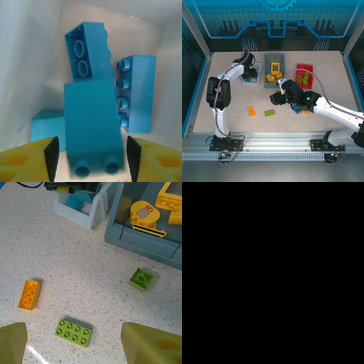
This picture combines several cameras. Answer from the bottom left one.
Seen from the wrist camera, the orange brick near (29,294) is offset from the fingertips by ten centimetres left.
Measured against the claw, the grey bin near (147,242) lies right.
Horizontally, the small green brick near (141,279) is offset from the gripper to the right.
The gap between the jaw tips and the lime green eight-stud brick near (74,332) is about nineteen centimetres.
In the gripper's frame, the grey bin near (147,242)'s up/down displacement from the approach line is one centimetre up.
